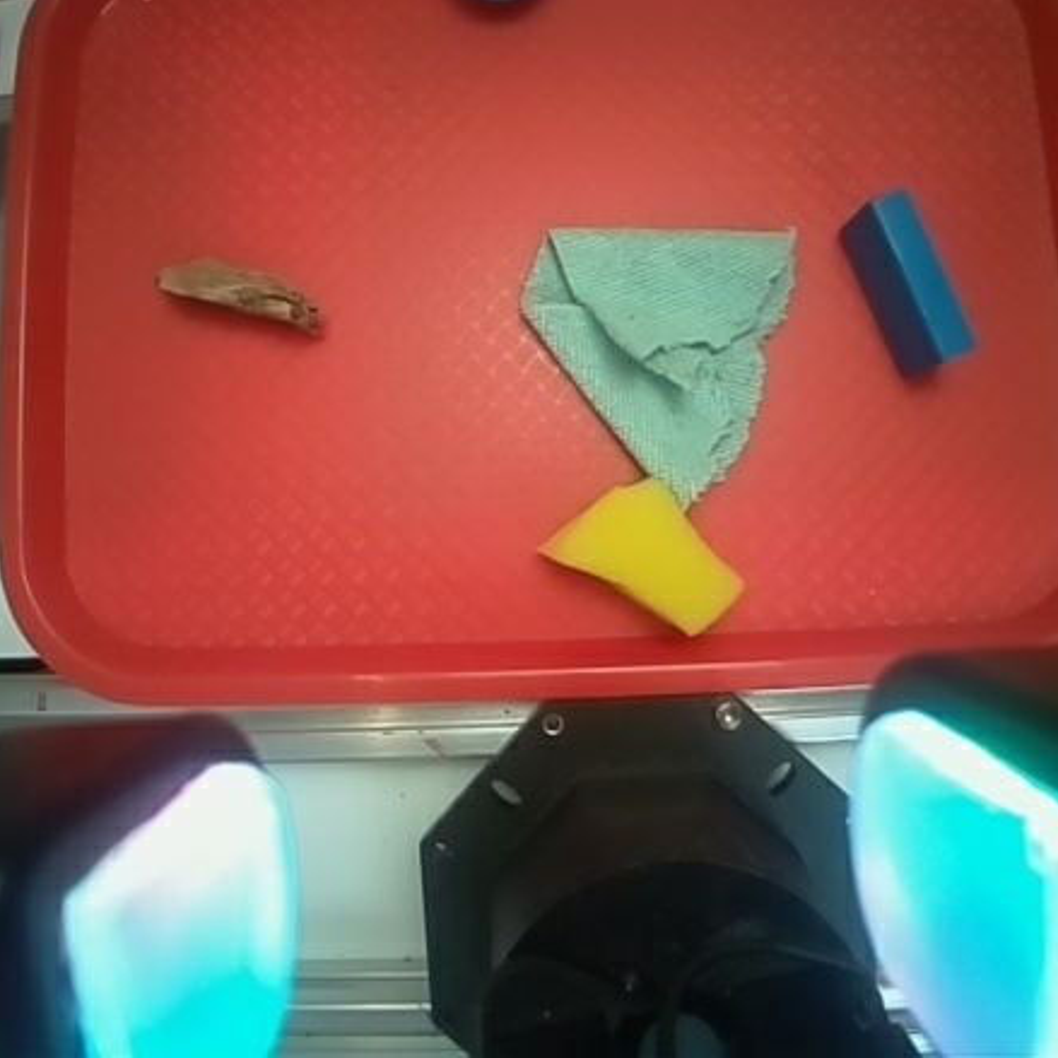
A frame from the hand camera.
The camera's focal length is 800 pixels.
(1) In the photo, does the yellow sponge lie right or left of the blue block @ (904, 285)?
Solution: Left
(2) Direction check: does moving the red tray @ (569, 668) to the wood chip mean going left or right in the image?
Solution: Left
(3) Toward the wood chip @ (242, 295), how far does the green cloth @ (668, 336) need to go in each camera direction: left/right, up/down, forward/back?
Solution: Left 14.5 cm / up 1.2 cm / back 1.0 cm
